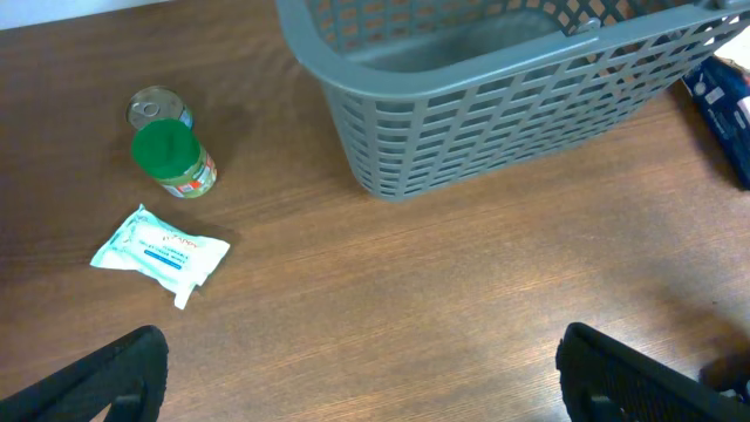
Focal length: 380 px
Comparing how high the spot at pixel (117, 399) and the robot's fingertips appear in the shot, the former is lower.
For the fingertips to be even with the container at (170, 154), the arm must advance 328mm.
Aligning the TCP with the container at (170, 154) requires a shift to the left.
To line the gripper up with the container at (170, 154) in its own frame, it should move 225mm left and 54mm down.
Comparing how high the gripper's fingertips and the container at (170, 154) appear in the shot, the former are lower.
